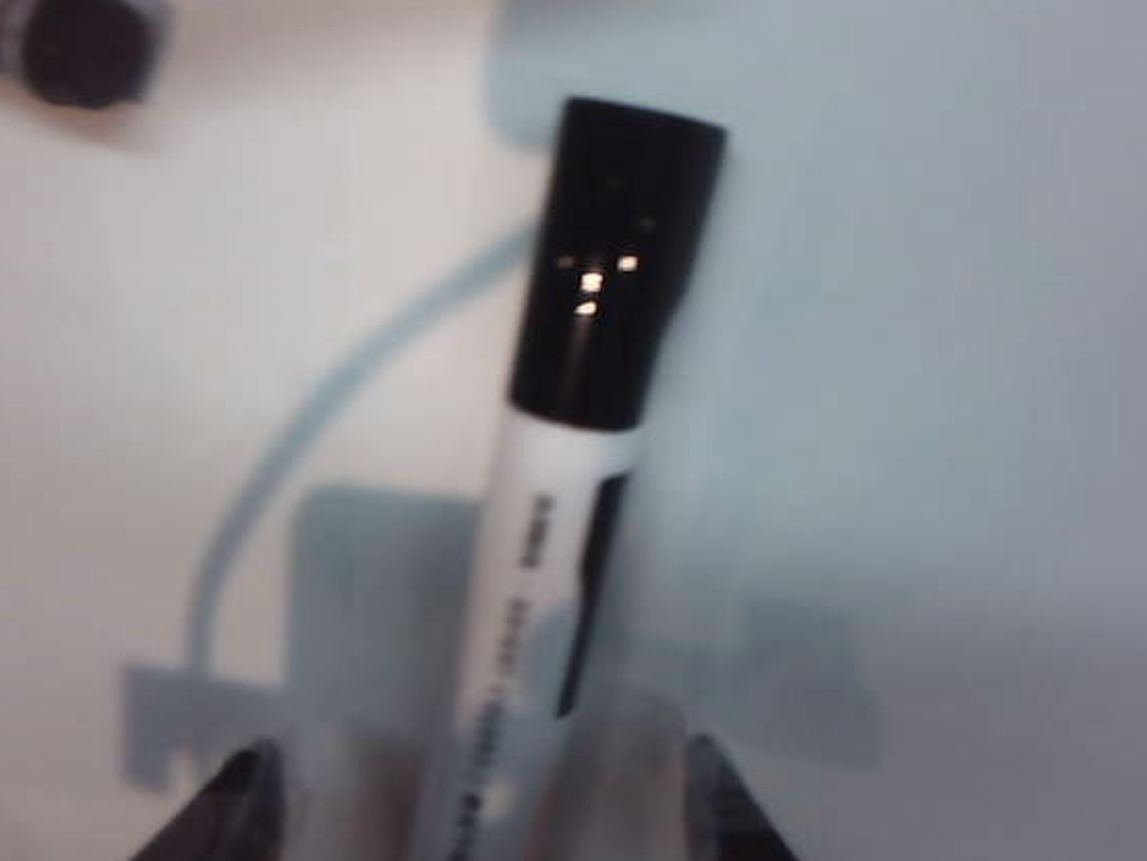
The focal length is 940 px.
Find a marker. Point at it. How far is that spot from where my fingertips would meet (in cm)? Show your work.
Where the fingertips would meet: pixel (480, 754), depth ≈ 9.6 cm
Marker: pixel (636, 168), depth ≈ 9.0 cm
Ahead = object depth - fingertip depth = 9.0 - 9.6 = -0.6 cm
Right of the fingertips ≈ 1.5 cm
Down from the fingertips ≈ -5.8 cm
Distance = sqrt(ahead^2 + right^2 + down^2) = sqrt((-0.6)^2 + 1.5^2 + (-5.8)^2) = 6.0 cm
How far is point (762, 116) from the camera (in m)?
0.10
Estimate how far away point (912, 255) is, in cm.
9.6
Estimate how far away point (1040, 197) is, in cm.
9.3
